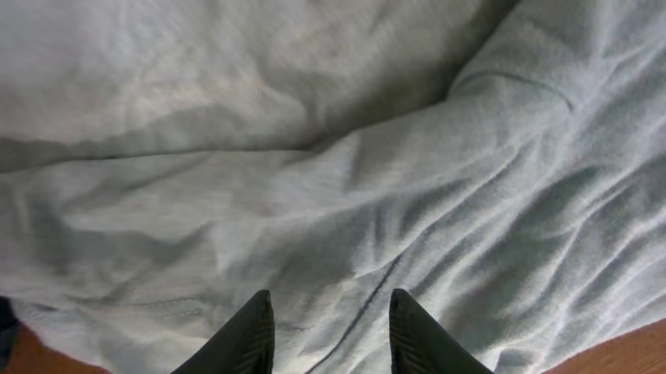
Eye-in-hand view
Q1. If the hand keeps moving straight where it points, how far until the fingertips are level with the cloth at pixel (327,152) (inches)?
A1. Around 0.8 inches to go.

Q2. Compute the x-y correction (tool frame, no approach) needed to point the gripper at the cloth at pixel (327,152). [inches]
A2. Move 0.0 inches left and 1.5 inches up to align with the cloth at pixel (327,152).

